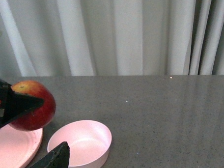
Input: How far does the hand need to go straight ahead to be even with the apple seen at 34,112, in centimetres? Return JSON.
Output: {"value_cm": 17.3}
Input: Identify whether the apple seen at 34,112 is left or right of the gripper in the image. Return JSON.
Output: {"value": "left"}
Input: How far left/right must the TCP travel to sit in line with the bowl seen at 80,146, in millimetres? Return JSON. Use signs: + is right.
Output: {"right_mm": -123}
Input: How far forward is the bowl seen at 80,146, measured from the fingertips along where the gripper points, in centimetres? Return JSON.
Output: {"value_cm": 23.7}
